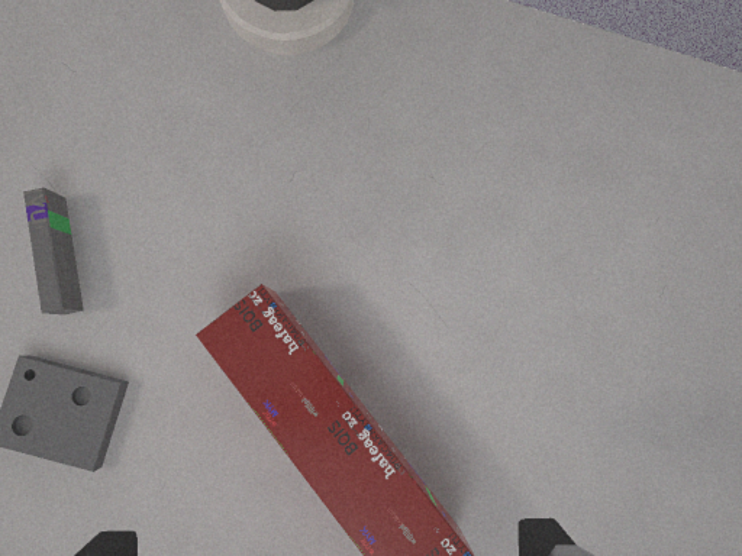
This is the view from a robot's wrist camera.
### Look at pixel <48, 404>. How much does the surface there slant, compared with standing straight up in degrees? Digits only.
90

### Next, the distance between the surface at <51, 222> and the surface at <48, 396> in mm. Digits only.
103

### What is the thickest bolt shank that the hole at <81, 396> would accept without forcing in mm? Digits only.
11

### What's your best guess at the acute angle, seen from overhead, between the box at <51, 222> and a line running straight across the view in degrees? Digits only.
78

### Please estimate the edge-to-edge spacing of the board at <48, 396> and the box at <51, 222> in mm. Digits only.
29

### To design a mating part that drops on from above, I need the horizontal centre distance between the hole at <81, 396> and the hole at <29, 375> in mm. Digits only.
33

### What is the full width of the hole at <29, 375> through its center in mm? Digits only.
7

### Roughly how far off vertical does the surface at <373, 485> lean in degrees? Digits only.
90

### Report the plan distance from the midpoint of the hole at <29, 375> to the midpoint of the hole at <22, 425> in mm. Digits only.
29

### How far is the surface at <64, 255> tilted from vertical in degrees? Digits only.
0

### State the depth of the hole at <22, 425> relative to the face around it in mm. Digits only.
4

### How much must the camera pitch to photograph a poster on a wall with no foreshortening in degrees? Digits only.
83

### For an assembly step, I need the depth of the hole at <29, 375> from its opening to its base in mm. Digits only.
8

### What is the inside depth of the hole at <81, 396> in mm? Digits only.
4

